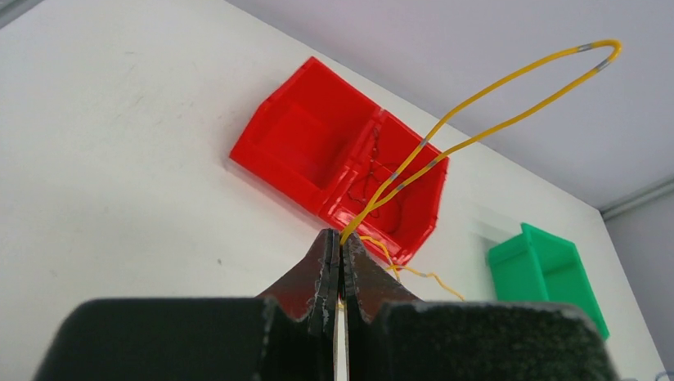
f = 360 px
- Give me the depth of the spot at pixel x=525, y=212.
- 678 mm.
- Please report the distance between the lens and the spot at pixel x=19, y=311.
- 264 mm.
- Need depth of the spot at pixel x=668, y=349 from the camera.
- 657 mm.
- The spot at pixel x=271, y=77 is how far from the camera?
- 538 mm.
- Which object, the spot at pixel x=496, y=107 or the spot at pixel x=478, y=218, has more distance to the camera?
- The spot at pixel x=496, y=107.
